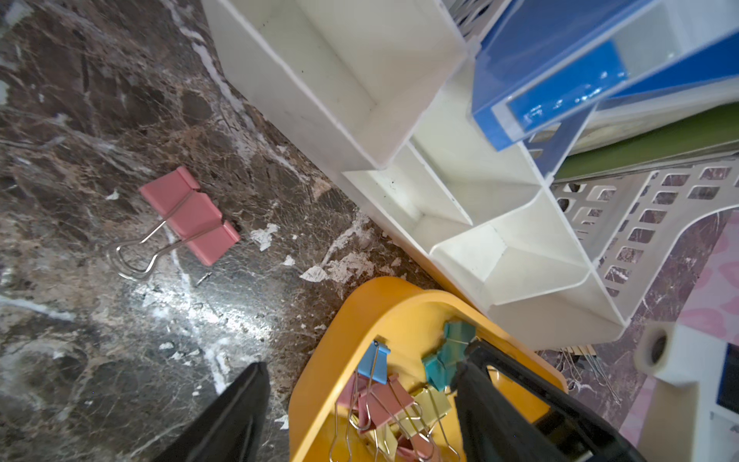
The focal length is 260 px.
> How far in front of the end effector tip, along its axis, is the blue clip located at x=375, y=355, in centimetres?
8.1 centimetres
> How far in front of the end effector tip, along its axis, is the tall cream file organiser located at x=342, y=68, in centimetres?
13.8 centimetres
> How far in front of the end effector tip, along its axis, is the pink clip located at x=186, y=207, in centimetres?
7.3 centimetres
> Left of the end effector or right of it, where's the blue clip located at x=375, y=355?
Right
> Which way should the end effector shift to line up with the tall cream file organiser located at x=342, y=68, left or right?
Left
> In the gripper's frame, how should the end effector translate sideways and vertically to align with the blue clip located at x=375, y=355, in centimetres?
Right by 1.2 centimetres; down by 9.0 centimetres
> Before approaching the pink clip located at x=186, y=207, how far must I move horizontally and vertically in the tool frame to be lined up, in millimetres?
Left by 98 millimetres; up by 33 millimetres
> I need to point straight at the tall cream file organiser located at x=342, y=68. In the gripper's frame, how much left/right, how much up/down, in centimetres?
Left by 1.2 centimetres; up by 10.1 centimetres
